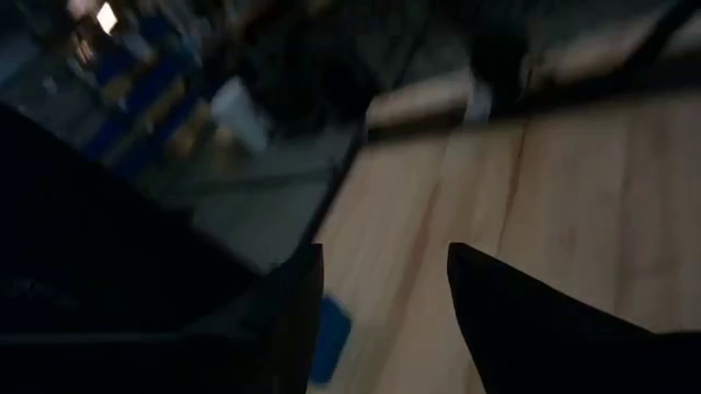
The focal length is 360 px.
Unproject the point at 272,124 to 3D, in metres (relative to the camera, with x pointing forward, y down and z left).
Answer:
(3.598, -0.770, 0.818)

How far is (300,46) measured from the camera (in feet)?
11.806

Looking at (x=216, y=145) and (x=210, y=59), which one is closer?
(x=210, y=59)

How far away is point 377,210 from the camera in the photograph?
2.269 ft

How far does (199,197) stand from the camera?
3858mm

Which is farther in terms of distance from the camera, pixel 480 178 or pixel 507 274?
pixel 480 178

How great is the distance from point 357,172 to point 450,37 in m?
2.360

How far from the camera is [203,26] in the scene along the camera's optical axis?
11.681 feet

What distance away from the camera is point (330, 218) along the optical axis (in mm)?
768

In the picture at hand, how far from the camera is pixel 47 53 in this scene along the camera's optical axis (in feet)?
13.530

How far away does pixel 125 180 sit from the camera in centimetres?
146.5

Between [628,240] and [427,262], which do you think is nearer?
[628,240]

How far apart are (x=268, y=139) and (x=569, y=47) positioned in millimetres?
3251

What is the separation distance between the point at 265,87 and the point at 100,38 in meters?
2.932

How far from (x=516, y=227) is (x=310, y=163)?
2465 millimetres

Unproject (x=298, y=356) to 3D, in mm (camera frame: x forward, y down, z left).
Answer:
(80, 35, 12)

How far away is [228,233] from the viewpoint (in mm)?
2944
